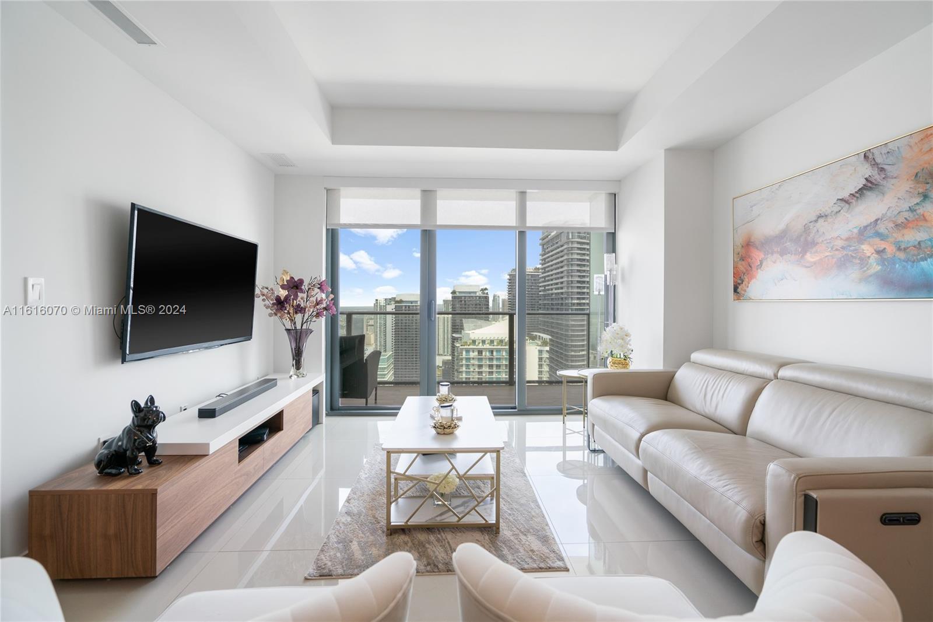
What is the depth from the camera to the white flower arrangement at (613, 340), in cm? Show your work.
Edge pixels: (615, 323), (615, 357)
Actual size across the line of sight: about 31.5 cm
Size in the image = 357 - 323 = 34 px
Focal length: about 430 px
Distance from the camera = focal length * actual size / size in the image = 430 * 31.5 / 34 = 398.4 cm
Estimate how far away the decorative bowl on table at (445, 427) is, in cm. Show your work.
Edge pixels: (431, 426), (460, 426)
Actual size across the line of sight: about 16.1 cm
Size in the image = 460 - 431 = 29 px
Distance from the camera = focal length * actual size / size in the image = 430 * 16.1 / 29 = 238.7 cm
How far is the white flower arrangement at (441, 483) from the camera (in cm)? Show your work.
Edge pixels: (428, 483), (459, 483)
Actual size across the line of sight: about 17.3 cm
Size in the image = 459 - 428 = 31 px
Distance from the camera = focal length * actual size / size in the image = 430 * 17.3 / 31 = 240.0 cm
